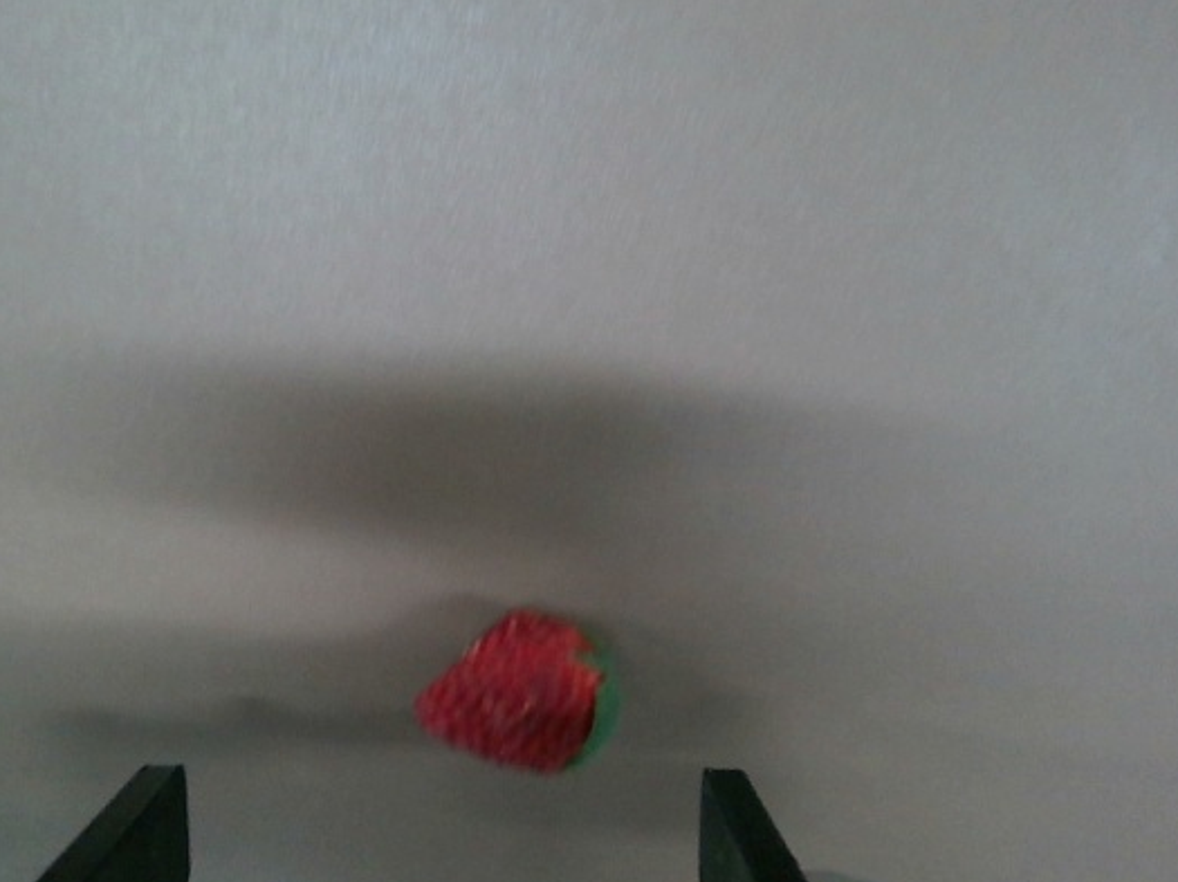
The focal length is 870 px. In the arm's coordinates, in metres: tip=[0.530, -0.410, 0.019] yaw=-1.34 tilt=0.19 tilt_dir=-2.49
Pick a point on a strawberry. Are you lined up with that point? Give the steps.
Strawberry: at (526, 701)
Where the gripper would land: (444, 752)
Error right in the image ≈ 0.015 m
Error up in the image ≈ 0.013 m
Image right, in the arm's axes = (cos(yaw), sin(yaw)) = (cos(-1.34), sin(-1.34)) = (0.229, -0.973)
Image up, in the arm's axes = (-sin(yaw), cos(yaw)) = (0.973, 0.229)
Move = error right × image right + error up × image up = 0.015 × (0.229, -0.973) + 0.013 × (0.973, 0.229) = (0.016, -0.012) m
New position = tip + move = (0.530, -0.410) + (0.016, -0.012) = (0.546, -0.422) m
Length of the move = √(0.016² + (-0.012)²) = 0.02000 m
Lined up (within 0.02 m)? 0.02000 ≥ 0.02, so no
